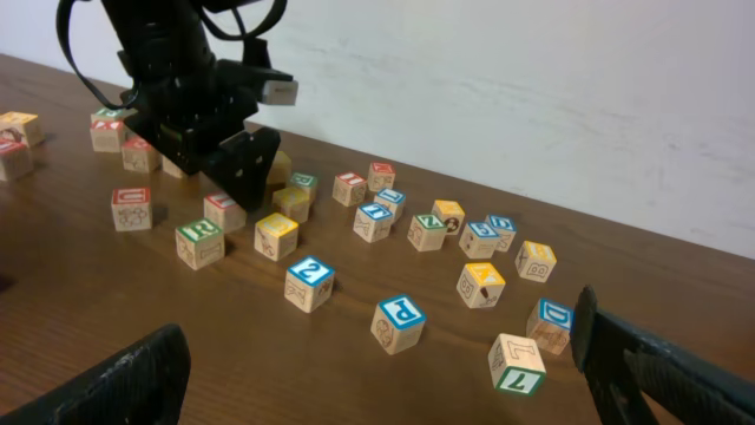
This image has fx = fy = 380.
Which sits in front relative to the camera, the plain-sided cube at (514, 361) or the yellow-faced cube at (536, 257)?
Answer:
The plain-sided cube is closer to the camera.
